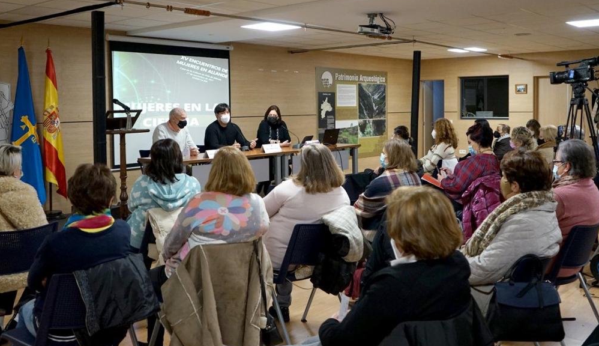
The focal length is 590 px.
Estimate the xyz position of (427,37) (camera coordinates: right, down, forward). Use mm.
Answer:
(2100, -2229, 9550)

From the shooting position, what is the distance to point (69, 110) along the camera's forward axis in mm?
8021

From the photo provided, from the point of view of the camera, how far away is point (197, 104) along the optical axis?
9.65m

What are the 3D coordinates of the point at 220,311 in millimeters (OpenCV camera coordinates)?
(-389, 683, 2915)

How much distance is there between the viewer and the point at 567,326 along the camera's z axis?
3.90m

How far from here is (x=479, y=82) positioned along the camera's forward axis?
1379 cm

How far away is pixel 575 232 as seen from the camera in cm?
313

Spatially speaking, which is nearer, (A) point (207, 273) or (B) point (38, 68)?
(A) point (207, 273)

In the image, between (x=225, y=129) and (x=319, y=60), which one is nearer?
(x=225, y=129)

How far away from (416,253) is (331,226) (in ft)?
4.84

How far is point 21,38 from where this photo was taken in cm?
753

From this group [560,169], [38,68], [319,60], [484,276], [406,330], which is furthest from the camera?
[319,60]

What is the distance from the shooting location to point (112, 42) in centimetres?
837

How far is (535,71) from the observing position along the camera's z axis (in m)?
12.7

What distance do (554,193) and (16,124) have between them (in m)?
6.28

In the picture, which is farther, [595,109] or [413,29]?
[595,109]

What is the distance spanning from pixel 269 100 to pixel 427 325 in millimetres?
9371

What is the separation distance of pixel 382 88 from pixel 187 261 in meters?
11.3

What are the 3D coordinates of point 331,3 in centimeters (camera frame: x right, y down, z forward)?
(36, -187, 646)

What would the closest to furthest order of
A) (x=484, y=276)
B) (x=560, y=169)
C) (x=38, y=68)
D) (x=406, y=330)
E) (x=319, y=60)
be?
1. (x=406, y=330)
2. (x=484, y=276)
3. (x=560, y=169)
4. (x=38, y=68)
5. (x=319, y=60)

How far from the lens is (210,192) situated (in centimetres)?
296

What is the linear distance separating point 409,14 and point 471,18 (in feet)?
3.21

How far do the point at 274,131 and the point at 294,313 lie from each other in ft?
15.3
